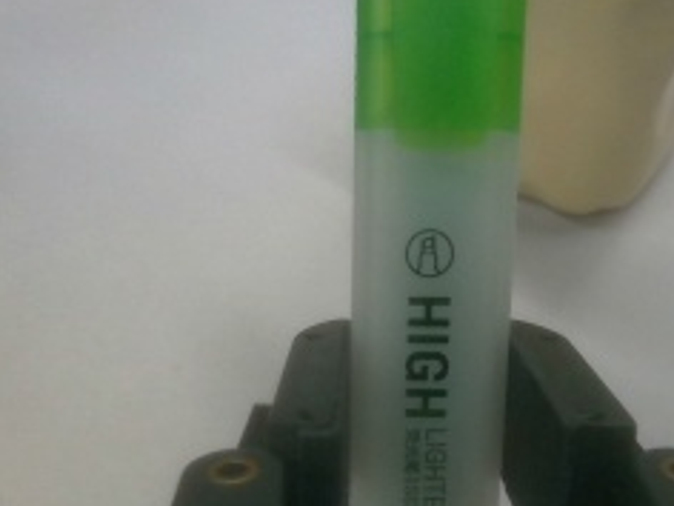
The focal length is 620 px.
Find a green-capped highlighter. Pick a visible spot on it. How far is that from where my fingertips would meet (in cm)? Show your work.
Where the fingertips would meet: at (419, 364), depth ≈ 11.2 cm
Green-capped highlighter: at (441, 32), depth ≈ 7.8 cm
Forward = object depth - fingertip depth = 7.8 - 11.2 = -3.4 cm
Right of the fingertips ≈ 0.0 cm
Down from the fingertips ≈ -4.4 cm
Total distance = √(forward² + right² + down²) = √((-3.4)² + 0.0² + (-4.4)²) = 5.6 cm
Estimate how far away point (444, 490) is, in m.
0.090
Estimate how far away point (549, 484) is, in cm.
7.7
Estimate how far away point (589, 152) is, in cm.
19.2
